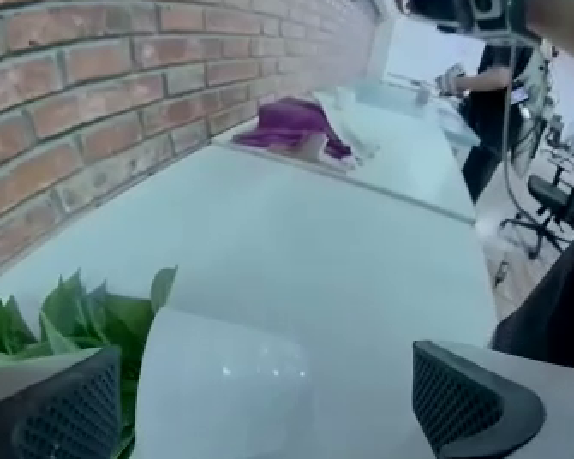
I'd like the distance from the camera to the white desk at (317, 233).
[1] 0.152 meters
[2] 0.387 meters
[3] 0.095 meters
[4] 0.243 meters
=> [2] 0.387 meters
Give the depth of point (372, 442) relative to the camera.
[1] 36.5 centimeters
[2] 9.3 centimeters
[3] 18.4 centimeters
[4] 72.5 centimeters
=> [3] 18.4 centimeters
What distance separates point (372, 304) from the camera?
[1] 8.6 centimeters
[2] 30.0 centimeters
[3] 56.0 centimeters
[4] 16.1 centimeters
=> [2] 30.0 centimeters
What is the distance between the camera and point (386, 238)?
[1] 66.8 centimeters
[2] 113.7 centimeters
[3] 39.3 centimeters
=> [3] 39.3 centimeters
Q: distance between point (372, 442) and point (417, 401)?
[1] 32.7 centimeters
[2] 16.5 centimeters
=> [2] 16.5 centimeters
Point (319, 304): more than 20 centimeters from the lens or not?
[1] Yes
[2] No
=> [1] Yes
